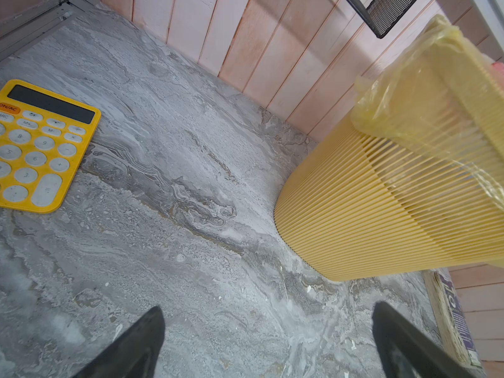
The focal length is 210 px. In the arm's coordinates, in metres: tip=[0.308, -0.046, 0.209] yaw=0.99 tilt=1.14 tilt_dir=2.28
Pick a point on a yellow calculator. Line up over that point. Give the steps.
Yellow calculator: at (34, 129)
Where the gripper would land: (172, 337)
Error right in the picture ≈ -0.192 m
Error up in the picture ≈ 0.180 m
Picture right, in the arm's axes = (cos(yaw), sin(yaw)) = (cos(0.99), sin(0.99)) = (0.549, 0.836)
Picture up, in the arm's axes = (-sin(yaw), cos(yaw)) = (-0.836, 0.549)
Move = error right · picture right + error up · picture up = -0.192 · (0.549, 0.836) + 0.180 · (-0.836, 0.549) = (-0.256, -0.062) m
Target = tip + move = (0.308, -0.046) + (-0.256, -0.062) = (0.052, -0.108) m
Length of the move = √((-0.256)² + (-0.062)²) = 0.263 m
Lined up before moving (within 0.02 m)? 0.263 ≥ 0.02, so no
